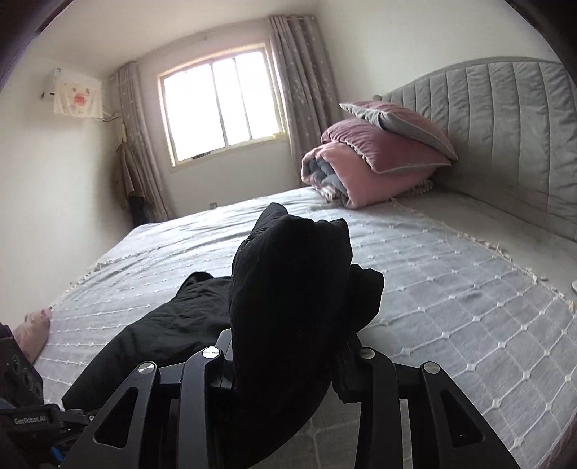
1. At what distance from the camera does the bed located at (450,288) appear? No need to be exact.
The camera is 33 centimeters from the bed located at (450,288).
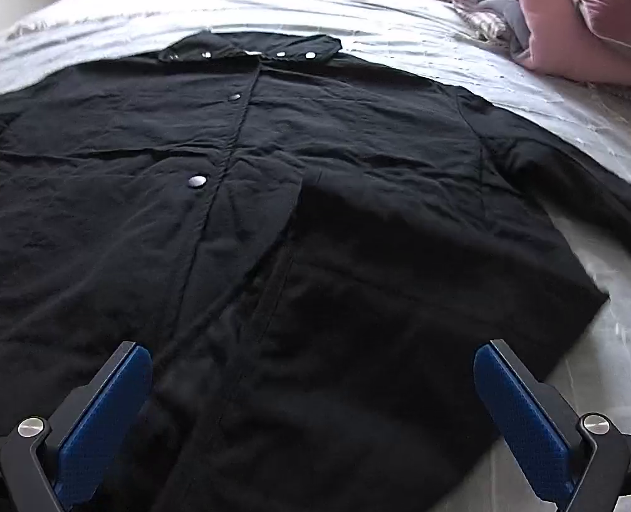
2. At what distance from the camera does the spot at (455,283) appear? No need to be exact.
The camera is 24 centimeters from the spot at (455,283).
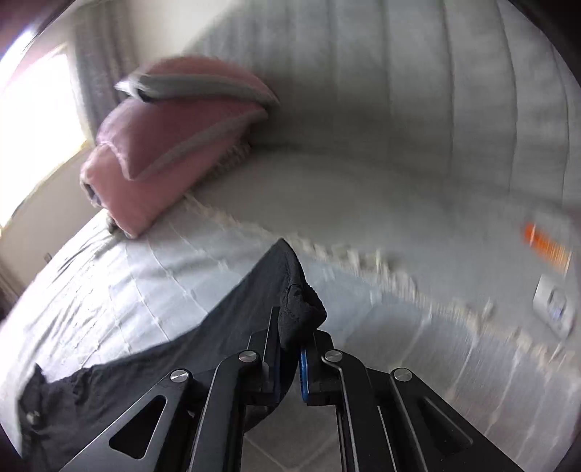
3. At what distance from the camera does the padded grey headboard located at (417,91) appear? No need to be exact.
The camera is 29 centimeters from the padded grey headboard located at (417,91).
